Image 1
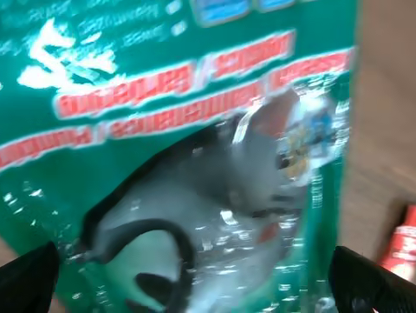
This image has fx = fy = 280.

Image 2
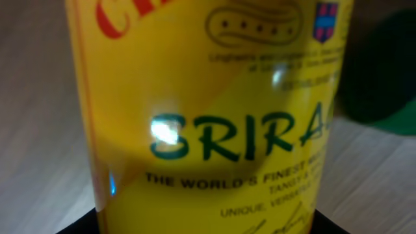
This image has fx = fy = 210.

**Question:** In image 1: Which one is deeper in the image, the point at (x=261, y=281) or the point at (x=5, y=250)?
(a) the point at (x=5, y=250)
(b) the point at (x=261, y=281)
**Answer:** (b)

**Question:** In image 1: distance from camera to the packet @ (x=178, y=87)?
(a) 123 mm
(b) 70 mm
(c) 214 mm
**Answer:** (a)

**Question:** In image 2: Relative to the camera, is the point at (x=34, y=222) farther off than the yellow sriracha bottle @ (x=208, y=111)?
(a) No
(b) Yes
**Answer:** (b)

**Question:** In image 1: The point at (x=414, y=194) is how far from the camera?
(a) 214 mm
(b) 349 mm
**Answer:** (a)

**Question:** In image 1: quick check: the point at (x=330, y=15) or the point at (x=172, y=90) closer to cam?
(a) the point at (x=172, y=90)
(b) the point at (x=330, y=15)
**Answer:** (a)

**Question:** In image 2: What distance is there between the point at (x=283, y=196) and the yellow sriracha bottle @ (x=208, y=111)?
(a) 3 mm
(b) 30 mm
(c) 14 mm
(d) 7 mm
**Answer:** (b)

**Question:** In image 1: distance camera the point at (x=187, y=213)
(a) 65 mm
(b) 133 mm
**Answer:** (b)

